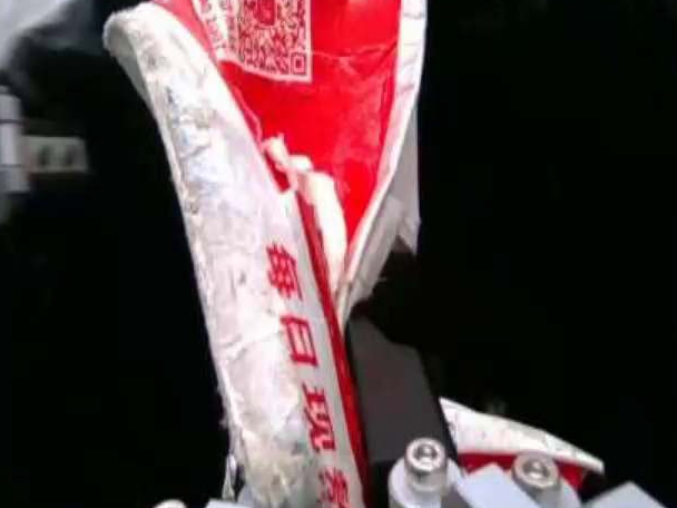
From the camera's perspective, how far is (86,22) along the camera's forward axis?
0.679 ft

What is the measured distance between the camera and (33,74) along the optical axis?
0.20 metres

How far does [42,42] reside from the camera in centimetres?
20.0

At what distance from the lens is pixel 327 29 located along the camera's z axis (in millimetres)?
144

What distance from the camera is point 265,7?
0.14 metres

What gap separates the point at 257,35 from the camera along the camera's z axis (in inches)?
5.43

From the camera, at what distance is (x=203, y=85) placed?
115 mm

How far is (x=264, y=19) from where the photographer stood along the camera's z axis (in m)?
0.14

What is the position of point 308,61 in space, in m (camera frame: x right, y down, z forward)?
(-0.008, -0.037, 0.141)

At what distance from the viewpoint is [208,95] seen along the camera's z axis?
0.12 meters
